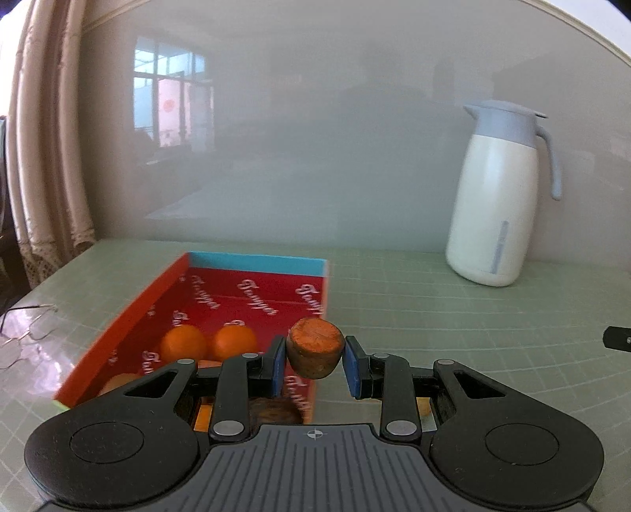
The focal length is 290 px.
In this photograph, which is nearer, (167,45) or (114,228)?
(167,45)

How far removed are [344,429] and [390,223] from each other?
1.544ft

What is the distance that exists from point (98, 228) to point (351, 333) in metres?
0.641

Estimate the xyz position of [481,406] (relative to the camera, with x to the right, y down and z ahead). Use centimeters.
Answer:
(4.4, 3.6, 6.4)

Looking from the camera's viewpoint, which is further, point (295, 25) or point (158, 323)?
point (295, 25)

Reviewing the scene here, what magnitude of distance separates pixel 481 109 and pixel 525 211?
15.5cm

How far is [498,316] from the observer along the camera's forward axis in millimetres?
323

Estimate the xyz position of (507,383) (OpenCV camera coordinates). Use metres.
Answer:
(0.184, 0.107, 0.226)

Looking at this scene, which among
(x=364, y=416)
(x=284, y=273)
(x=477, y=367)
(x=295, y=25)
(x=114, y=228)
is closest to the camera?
(x=364, y=416)

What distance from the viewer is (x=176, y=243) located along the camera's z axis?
0.507m

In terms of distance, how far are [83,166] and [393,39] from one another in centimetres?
69.7

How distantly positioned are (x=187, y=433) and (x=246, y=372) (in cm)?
3.5

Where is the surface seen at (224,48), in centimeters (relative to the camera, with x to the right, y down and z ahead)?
(-15.9, -39.1, 38.7)

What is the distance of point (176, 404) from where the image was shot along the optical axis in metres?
0.068

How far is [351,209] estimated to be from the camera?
19.52 inches

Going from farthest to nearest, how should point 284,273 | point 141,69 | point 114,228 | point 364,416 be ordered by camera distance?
1. point 114,228
2. point 141,69
3. point 284,273
4. point 364,416

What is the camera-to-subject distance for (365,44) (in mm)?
367

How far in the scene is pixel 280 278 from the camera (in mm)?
333

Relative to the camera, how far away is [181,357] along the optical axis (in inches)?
8.46

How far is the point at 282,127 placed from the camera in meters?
0.447

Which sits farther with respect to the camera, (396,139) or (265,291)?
(396,139)

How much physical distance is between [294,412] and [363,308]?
7.39 inches

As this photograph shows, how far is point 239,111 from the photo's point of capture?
1.441ft
